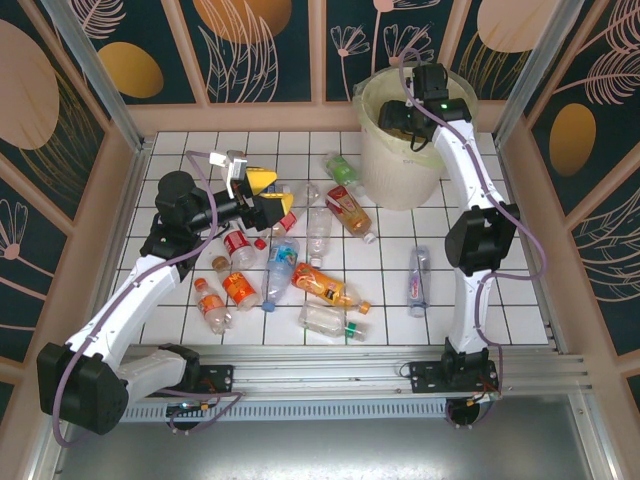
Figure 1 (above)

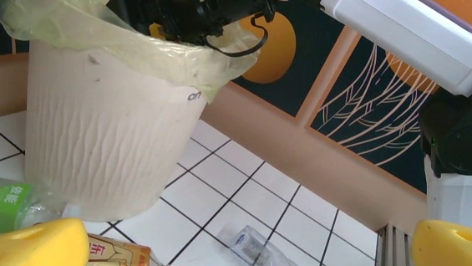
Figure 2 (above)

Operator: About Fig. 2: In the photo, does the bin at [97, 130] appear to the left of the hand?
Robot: Yes
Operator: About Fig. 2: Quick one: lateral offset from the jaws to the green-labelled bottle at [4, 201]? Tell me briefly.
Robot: Best guess: 289 millimeters left.
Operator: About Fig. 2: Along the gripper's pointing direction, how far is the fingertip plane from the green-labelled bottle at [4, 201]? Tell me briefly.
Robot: About 232 millimeters along the axis.
